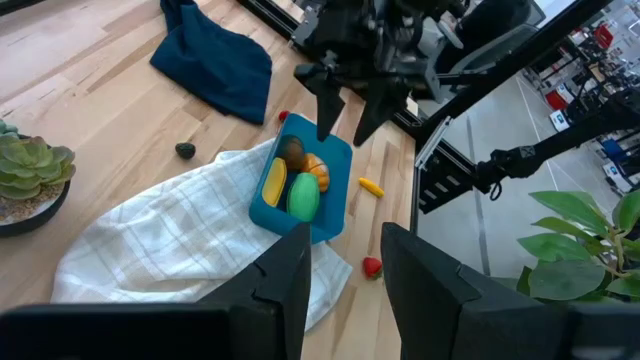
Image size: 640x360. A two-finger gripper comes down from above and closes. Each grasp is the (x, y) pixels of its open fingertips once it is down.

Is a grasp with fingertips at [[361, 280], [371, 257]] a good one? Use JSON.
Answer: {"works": true}

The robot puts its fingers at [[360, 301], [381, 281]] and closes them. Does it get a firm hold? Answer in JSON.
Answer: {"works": false, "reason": "misses"}

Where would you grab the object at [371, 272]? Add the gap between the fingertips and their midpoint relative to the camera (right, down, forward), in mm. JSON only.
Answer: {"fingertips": [[356, 279], [378, 264]], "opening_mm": 65, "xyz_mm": [78, 151, 551]}

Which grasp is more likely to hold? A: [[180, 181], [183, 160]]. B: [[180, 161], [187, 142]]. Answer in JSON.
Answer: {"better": "B", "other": "misses"}

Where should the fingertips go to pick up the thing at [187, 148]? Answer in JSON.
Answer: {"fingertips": [[177, 163], [193, 142]]}

